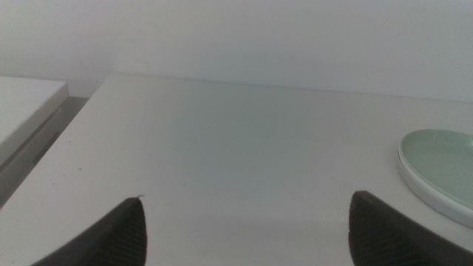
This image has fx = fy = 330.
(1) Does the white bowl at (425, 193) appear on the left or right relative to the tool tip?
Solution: Right.
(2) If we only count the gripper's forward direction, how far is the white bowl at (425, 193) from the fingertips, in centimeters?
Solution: About 23.0 centimeters.
